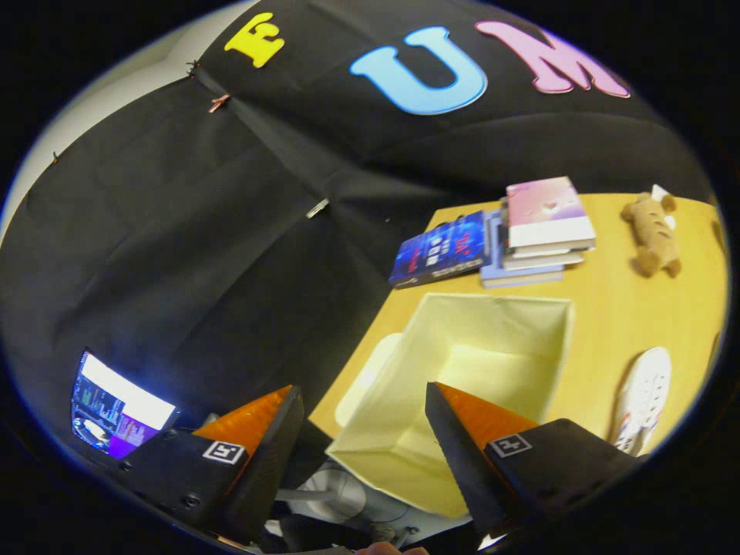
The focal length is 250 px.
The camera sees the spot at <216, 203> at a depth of 73.3 cm.
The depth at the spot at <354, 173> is 89.4 cm.
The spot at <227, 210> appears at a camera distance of 76.2 cm.
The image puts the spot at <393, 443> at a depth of 31.8 cm.
